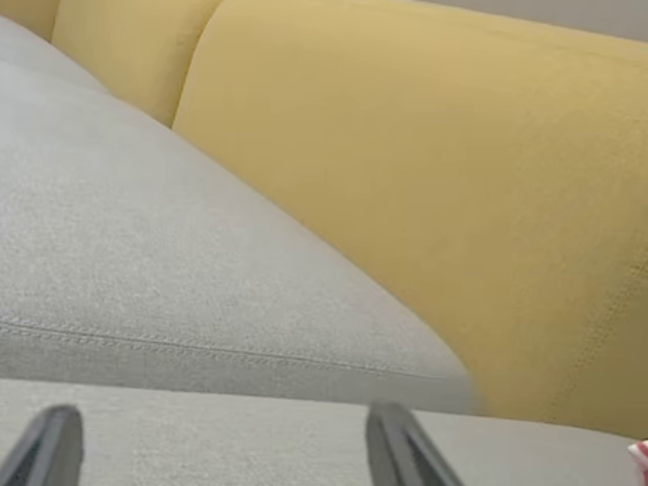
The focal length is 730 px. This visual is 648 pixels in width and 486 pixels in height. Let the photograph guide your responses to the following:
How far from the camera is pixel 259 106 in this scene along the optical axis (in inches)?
50.36

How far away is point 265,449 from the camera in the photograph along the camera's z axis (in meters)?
0.313

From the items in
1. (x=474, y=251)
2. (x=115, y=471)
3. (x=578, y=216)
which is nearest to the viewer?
(x=115, y=471)

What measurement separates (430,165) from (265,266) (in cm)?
32.2

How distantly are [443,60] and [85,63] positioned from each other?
1.436m

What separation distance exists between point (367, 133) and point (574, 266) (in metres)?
0.379

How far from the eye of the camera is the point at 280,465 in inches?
11.87

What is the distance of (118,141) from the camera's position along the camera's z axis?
927mm

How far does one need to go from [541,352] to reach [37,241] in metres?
0.480

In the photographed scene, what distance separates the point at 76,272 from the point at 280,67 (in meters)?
0.819

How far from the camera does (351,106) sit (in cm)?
106.3

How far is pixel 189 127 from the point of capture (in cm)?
149.2

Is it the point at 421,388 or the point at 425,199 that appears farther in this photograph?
the point at 425,199

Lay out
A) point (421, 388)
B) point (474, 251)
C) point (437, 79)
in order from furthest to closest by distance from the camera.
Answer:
point (437, 79)
point (474, 251)
point (421, 388)

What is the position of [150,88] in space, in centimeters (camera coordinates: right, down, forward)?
(-38.6, -34.1, 164.6)

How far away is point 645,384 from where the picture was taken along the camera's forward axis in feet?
2.404

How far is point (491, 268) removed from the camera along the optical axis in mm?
788

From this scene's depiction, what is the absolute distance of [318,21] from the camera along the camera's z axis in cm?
120.5

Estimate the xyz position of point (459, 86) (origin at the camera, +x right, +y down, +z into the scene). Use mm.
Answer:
(150, -174, 902)

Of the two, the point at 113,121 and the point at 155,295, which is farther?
the point at 113,121

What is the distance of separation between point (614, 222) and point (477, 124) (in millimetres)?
215

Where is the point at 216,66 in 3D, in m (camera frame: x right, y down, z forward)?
(-0.210, -0.334, 1.444)

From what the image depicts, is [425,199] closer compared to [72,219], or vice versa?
[72,219]
